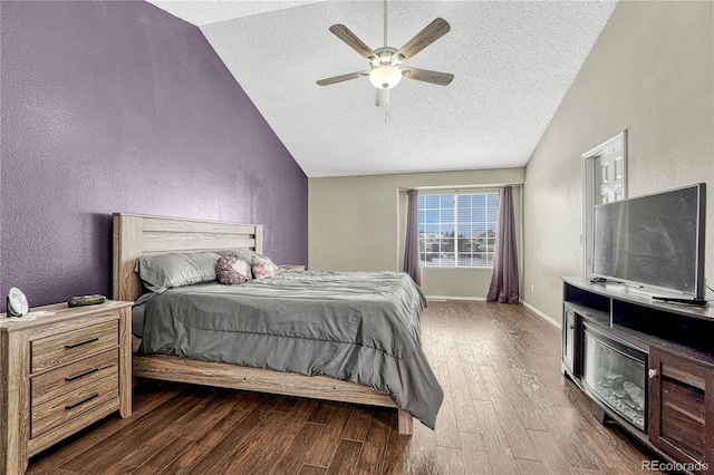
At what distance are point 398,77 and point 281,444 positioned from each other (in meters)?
2.55

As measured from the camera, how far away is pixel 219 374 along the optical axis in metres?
2.08

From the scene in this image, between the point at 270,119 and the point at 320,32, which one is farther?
the point at 270,119

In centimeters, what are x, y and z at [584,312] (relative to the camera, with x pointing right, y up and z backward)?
(156, -52, -219)

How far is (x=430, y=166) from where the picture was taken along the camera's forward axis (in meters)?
5.47

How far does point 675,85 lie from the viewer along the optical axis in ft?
6.81

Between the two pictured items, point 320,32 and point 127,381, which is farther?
point 320,32

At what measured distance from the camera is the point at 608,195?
3.17 metres

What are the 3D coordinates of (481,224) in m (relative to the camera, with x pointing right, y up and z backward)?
(2.29, 0.24, -5.85)

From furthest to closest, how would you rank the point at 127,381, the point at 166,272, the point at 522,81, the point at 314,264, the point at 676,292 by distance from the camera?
the point at 314,264, the point at 522,81, the point at 166,272, the point at 127,381, the point at 676,292

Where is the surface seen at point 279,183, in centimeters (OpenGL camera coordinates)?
(-123, 86, -503)

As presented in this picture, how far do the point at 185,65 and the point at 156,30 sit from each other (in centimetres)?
36

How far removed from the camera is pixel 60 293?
2.11 metres

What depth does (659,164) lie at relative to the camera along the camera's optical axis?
2244 mm

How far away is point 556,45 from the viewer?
10.2 ft

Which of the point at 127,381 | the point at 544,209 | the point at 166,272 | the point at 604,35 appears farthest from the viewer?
the point at 544,209

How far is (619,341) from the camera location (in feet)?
5.81

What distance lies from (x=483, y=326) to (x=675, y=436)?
8.40ft

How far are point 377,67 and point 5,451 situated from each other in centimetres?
301

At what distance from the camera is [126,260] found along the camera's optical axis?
239 centimetres

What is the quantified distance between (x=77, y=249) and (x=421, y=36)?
282cm

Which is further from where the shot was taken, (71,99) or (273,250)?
(273,250)

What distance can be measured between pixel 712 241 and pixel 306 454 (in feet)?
8.28
